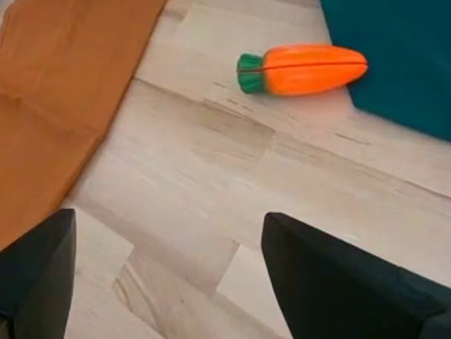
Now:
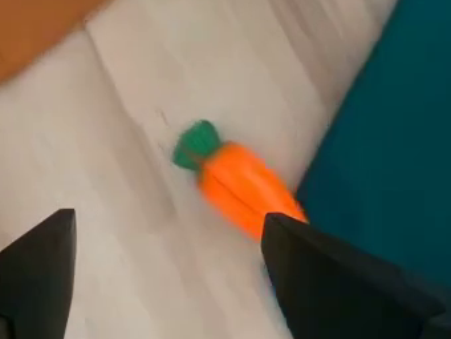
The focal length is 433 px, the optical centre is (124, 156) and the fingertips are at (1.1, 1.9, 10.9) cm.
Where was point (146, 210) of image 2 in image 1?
[248, 142]
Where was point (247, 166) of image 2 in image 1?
[290, 49]
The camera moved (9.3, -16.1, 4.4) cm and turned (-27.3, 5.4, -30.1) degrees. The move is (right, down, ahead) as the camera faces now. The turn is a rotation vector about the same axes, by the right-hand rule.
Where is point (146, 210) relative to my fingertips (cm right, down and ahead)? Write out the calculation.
Same point in image 1: (248, 142)
Lens distortion: small
Corrected for the turn = (248, 142) rotated by (27.3, -5.4, 30.1) degrees = (262, -8)
Parallax in y = -8 − 210 = -218 px
Pixels from centre = -8 − 156 = -164 px
Depth = (focal length × move down − pixels from centre × move ahead) / parallax = (433 × (-16.1) − (-164) × 4.4) / (-218) = (-6971.3 − (-721.6)) / (-218) = -6249.7 / (-218) = 28.7 cm
Right of the camera = (x − centre x) × depth / focal length = (146 − 124) × 28.7 / 433 = 1.5 cm
Down from the camera = (y − centre y) × depth / focal length = (210 − 156) × 28.7 / 433 = 3.6 cm
Offset = (right, down, depth) − fingertips = (1.5, 3.6, 28.7) − (1.1, 1.9, 10.9) = (0.4, 1.7, 17.8) cm
Would closing now pinch that exact spot? no
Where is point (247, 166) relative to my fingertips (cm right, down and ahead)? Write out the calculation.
Same point in image 1: (290, 49)
Lens distortion: small
Corrected for the turn = (290, 49) rotated by (27.3, -5.4, 30.1) degrees = (369, -80)
Parallax in y = -80 − 166 = -246 px
Pixels from centre = -80 − 156 = -236 px
Depth = (focal length × move down − pixels from centre × move ahead) / parallax = (433 × (-16.1) − (-236) × 4.4) / (-246) = (-6971.3 − (-1038.4)) / (-246) = -5932.9 / (-246) = 24.1 cm
Right of the camera = (x − centre x) × depth / focal length = (247 − 124) × 24.1 / 433 = 6.8 cm
Down from the camera = (y − centre y) × depth / focal length = (166 − 156) × 24.1 / 433 = 0.6 cm
Offset = (right, down, depth) − fingertips = (6.8, 0.6, 24.1) − (1.1, 1.9, 10.9) = (5.7, -1.3, 13.2) cm
Would closing now pinch that exact spot? no
